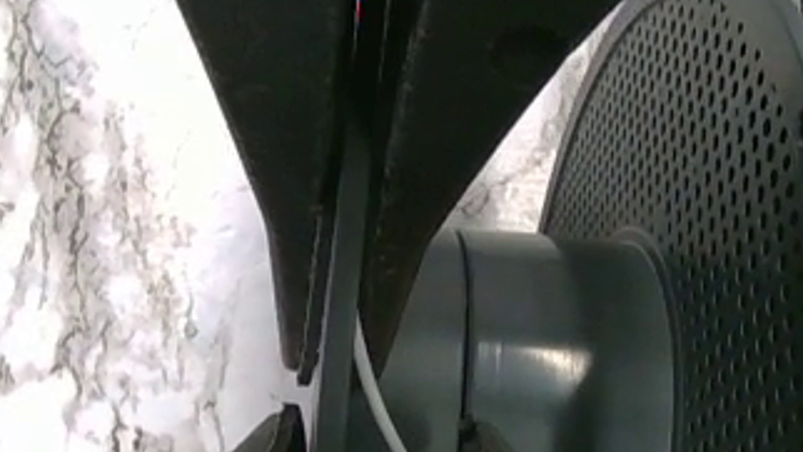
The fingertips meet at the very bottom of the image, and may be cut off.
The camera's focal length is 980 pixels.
Q1. The gripper needs to line up with the perforated flange at (x=706, y=146); what side-to-side move does that take?
A. 55 mm to the left
B. 55 mm to the right
A1. B. 55 mm to the right

Q2. How far must you still advance to be level with the perforated flange at (x=706, y=146)?
A. 49 mm
B. 73 mm
A2. A. 49 mm

